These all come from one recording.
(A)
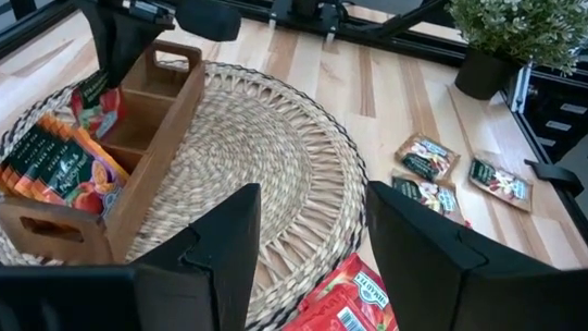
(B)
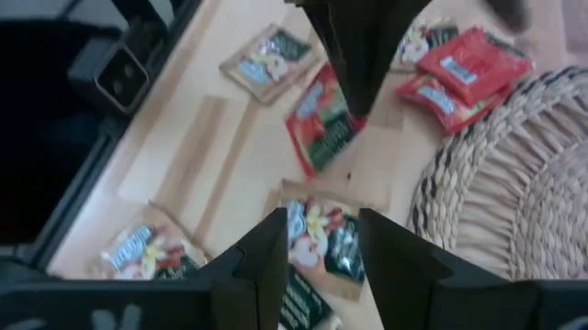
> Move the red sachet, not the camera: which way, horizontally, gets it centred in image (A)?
right
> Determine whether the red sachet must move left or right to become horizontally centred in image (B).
left
